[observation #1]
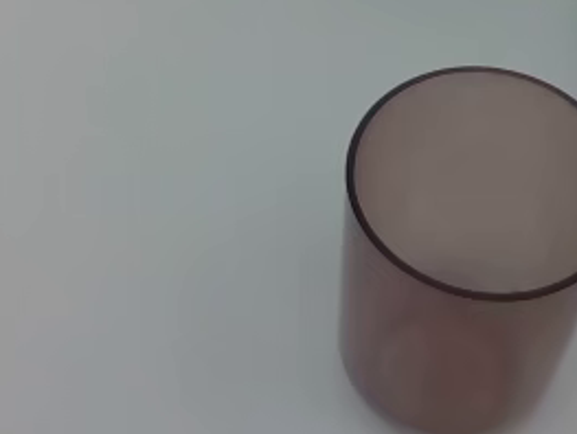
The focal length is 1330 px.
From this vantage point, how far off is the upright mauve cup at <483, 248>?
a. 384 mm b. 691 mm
a. 384 mm
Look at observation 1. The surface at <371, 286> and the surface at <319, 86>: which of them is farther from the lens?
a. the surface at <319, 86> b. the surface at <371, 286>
a. the surface at <319, 86>
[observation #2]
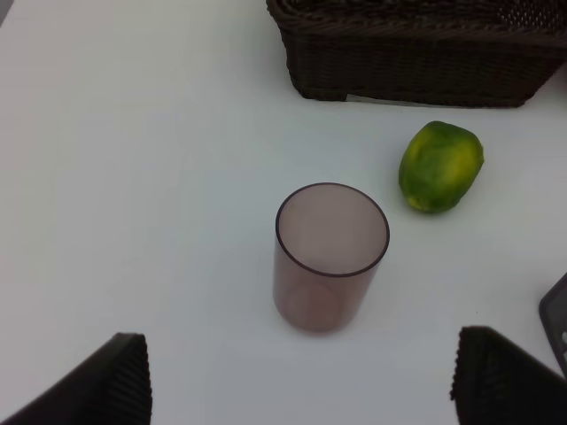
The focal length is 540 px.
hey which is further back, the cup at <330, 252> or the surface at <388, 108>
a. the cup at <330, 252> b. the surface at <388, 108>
b. the surface at <388, 108>
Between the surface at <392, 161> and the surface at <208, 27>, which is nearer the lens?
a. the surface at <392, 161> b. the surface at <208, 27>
a. the surface at <392, 161>
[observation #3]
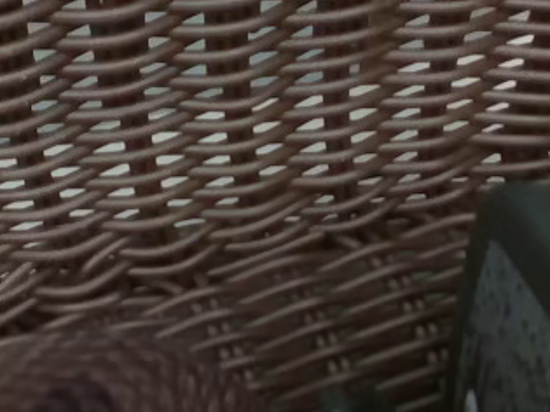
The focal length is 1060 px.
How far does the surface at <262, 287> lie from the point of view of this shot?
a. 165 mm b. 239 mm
b. 239 mm
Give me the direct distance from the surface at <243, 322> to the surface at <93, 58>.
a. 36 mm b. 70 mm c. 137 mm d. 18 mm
b. 70 mm
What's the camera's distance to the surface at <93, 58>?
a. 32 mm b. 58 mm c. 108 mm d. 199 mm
d. 199 mm
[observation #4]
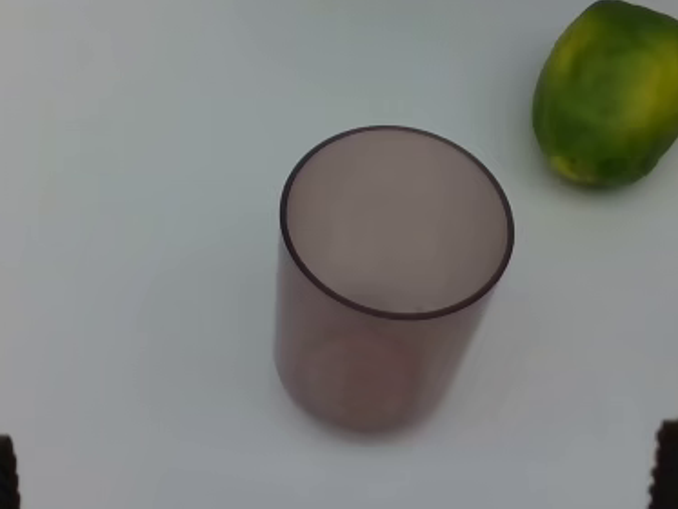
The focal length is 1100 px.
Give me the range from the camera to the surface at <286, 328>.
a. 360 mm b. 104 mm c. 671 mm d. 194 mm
a. 360 mm
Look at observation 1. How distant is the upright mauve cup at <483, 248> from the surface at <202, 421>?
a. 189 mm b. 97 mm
b. 97 mm
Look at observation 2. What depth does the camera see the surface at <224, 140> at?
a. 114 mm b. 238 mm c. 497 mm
c. 497 mm
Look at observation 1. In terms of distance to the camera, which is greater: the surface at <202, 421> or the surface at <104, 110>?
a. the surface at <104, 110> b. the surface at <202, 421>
a. the surface at <104, 110>
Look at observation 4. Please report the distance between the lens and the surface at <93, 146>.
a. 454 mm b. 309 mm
a. 454 mm
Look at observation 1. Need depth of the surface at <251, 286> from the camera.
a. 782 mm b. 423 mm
b. 423 mm
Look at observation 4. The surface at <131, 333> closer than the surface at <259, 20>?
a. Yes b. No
a. Yes
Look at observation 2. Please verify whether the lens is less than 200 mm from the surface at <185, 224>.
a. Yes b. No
b. No
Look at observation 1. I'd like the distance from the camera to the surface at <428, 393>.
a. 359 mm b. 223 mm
a. 359 mm
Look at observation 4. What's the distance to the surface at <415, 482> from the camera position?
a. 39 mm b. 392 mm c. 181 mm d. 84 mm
b. 392 mm
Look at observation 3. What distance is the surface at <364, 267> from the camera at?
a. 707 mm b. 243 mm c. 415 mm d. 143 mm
b. 243 mm
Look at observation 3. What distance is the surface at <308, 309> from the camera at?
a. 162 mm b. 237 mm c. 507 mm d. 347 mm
b. 237 mm
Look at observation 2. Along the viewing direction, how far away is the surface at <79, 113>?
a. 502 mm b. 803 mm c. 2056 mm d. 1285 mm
a. 502 mm
